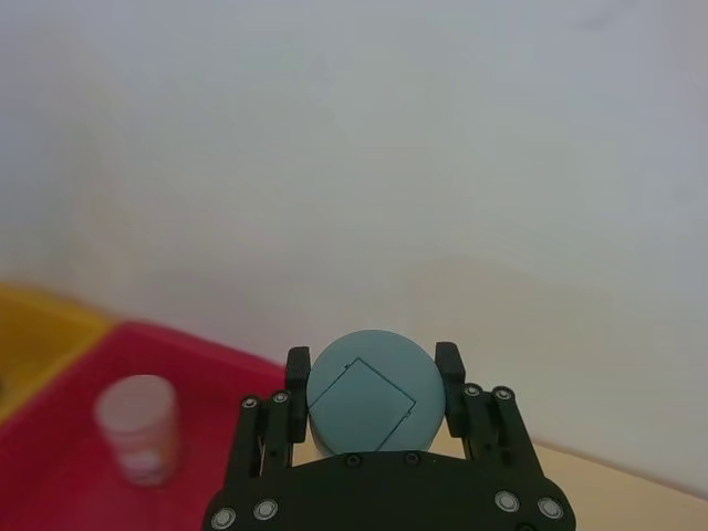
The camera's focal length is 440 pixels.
### how far away is point <311, 149> from the camera in this shot
1) 26.5 cm
2) 46.3 cm
1)

### Tell me if point <410, 475> is beyond 20 cm from the camera.
1) Yes
2) No
2)

### the depth at point <43, 64>?
1) 29.2 cm
2) 48.0 cm
1)

### Estimate depth: point <44, 357>.
1) 42.7 cm
2) 29.7 cm
1)

